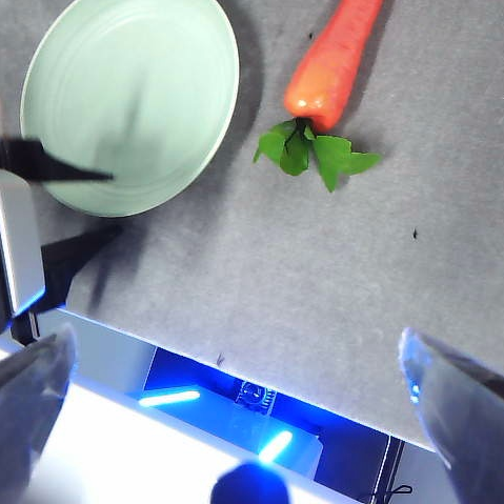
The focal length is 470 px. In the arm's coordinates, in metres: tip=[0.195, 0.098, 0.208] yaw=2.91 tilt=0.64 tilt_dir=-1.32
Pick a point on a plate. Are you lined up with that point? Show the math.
Plate: at (132, 83)
Where the gripper would land, going straight down: (335, 342)
Offset right in the image ≈ -0.163 m
Offset up in the image ≈ 0.212 m
Image right, in the arm's axes = (cos(yaw), sin(yaw)) = (cos(2.91), sin(2.91)) = (-0.973, 0.230)
Image up, in the arm's axes = (-sin(yaw), cos(yaw)) = (-0.230, -0.973)
Move = offset right * image right + offset up * image up = -0.163 * (-0.973, 0.230) + 0.212 * (-0.230, -0.973) = (0.110, -0.244) m
Goal = tip + move = (0.195, 0.098) + (0.110, -0.244) = (0.305, -0.146) m
Length of the move = sqrt(0.110^2 + (-0.244)^2) = 0.268 m
Lined up (within 0.02 m)? 0.268 >= 0.02, so no
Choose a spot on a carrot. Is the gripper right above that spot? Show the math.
Carrot: at (321, 83)
Where the gripper would land, going straight down: (335, 342)
Offset right in the image ≈ 0.001 m
Offset up in the image ≈ 0.164 m
Image right, in the arm's axes = (cos(yaw), sin(yaw)) = (cos(2.91), sin(2.91)) = (-0.973, 0.230)
Image up, in the arm's axes = (-sin(yaw), cos(yaw)) = (-0.230, -0.973)
Move = offset right * image right + offset up * image up = 0.001 * (-0.973, 0.230) + 0.164 * (-0.230, -0.973) = (-0.039, -0.159) m
Goal = tip + move = (0.195, 0.098) + (-0.039, -0.159) = (0.156, -0.061) m
Length of the move = sqrt((-0.039)^2 + (-0.159)^2) = 0.164 m
Lined up (within 0.02 m)? 0.164 >= 0.02, so no
